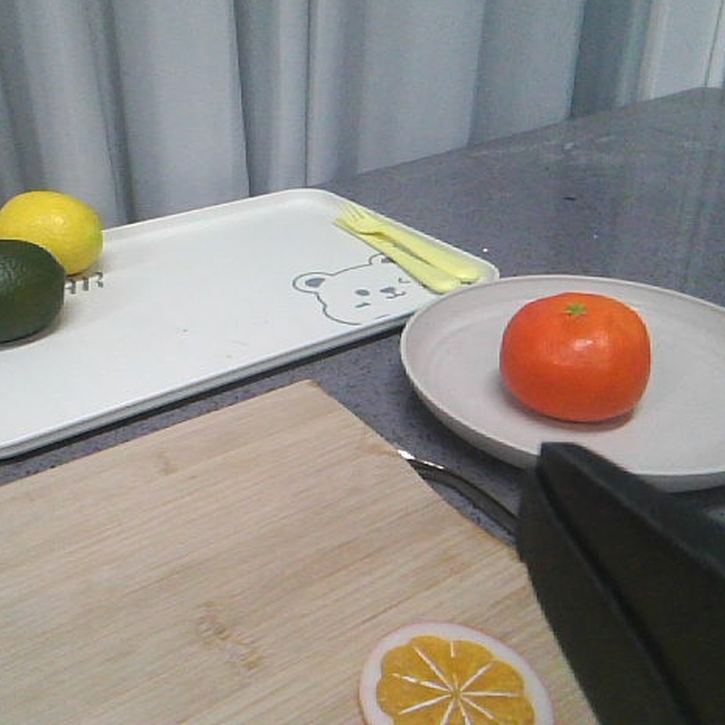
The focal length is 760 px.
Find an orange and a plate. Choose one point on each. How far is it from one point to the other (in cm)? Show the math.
Orange: at (577, 347), depth ~ 37.6 cm
Plate: at (683, 441), depth ~ 38.1 cm
Difference across the image ~ 7.1 cm
Depth difference = 38.1 - 37.6 = 0.5 cm
Total distance = sqrt(difference across the image**2 + depth difference**2) = sqrt(7.1**2 + 0.5**2) = 7.1 cm
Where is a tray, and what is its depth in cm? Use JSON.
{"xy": [196, 301], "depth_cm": 52.7}
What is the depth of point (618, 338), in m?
0.375
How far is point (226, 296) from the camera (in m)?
0.533
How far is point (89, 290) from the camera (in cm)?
54.9
